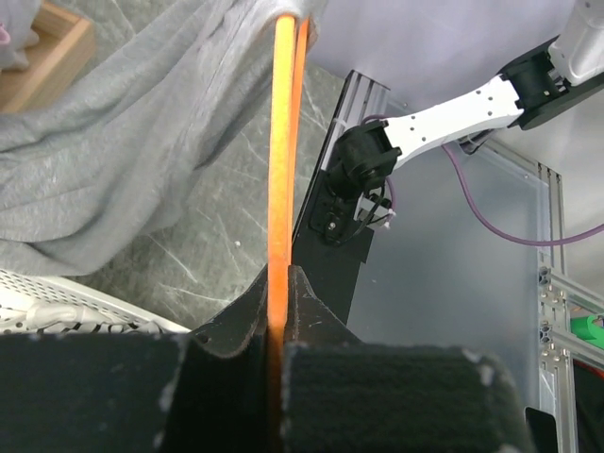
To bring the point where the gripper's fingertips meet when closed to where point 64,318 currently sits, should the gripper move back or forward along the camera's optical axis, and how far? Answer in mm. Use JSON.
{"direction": "forward", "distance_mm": 233}

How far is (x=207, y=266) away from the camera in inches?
20.36

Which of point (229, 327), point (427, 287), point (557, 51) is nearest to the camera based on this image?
point (229, 327)

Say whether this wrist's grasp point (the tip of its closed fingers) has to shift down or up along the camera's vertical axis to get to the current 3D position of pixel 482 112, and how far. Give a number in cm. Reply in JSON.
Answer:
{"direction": "up", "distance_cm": 17.7}

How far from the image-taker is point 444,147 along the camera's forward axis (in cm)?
78.8

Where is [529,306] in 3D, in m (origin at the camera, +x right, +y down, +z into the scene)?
(0.445, 0.150, 0.710)

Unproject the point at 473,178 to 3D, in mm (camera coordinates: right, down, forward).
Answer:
(370, -107, 789)

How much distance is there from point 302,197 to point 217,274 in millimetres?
193

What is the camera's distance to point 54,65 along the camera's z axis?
49.4 cm

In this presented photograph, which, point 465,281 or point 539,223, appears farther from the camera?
point 539,223

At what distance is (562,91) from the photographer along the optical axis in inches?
19.04

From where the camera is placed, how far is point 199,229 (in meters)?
0.533

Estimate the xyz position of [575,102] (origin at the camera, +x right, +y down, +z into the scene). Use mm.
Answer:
(379, -175, 504)

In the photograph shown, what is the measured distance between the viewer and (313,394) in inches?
1.20

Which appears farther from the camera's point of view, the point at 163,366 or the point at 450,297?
the point at 450,297

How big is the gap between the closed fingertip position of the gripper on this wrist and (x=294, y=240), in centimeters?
42.8

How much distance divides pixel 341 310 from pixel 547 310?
17.99 inches

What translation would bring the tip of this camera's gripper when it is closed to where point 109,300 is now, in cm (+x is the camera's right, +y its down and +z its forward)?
(-19.3, 5.7, 23.0)

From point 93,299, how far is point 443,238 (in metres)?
0.577

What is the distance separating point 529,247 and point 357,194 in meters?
0.438

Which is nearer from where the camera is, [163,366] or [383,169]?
[163,366]

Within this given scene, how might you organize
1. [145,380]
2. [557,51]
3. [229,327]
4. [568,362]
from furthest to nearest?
1. [568,362]
2. [557,51]
3. [229,327]
4. [145,380]

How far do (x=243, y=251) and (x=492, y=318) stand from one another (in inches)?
18.40

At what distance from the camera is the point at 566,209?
0.994 m

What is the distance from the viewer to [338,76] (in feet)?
2.559

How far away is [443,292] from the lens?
0.646 m

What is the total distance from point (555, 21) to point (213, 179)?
2.012 ft
